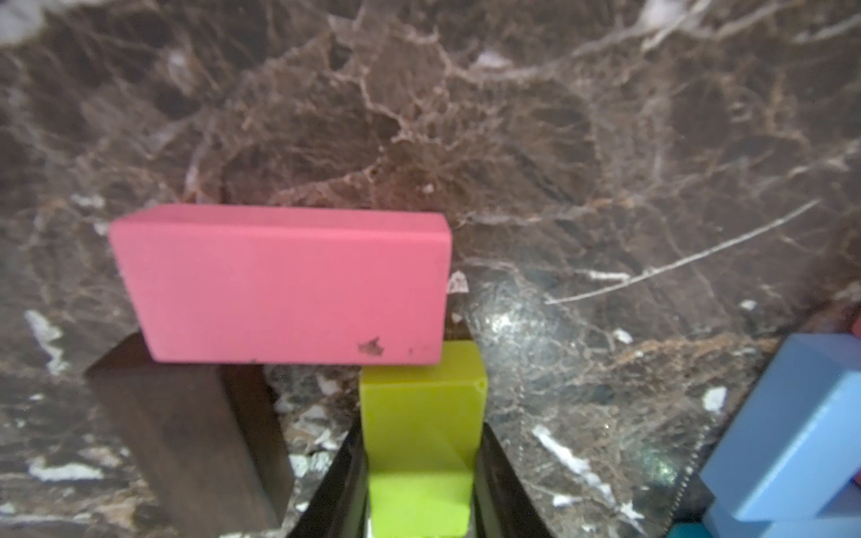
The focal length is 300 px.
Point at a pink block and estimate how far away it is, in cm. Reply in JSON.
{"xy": [252, 284], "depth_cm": 5.2}
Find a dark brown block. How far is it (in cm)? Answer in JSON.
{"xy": [193, 415], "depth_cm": 6.3}
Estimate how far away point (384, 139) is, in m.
0.06
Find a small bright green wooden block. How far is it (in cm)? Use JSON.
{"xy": [423, 404], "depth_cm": 6.7}
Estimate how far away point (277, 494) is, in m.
0.08
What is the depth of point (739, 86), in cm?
5.4
